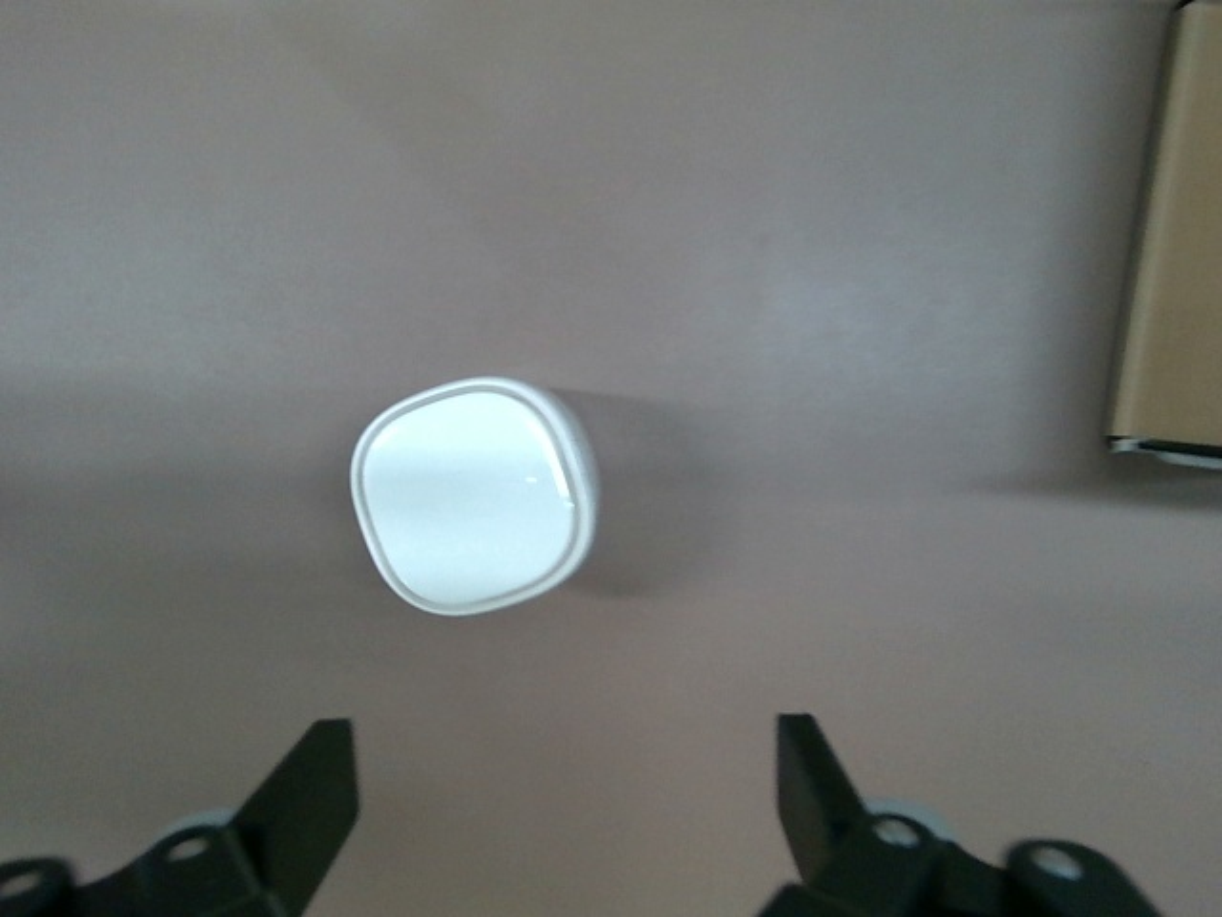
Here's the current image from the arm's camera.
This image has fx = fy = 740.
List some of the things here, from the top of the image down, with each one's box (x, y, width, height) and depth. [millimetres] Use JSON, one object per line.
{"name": "brown cardboard box", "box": [1109, 0, 113, 468], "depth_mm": 482}
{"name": "white plastic container", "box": [351, 378, 247, 237], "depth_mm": 415}

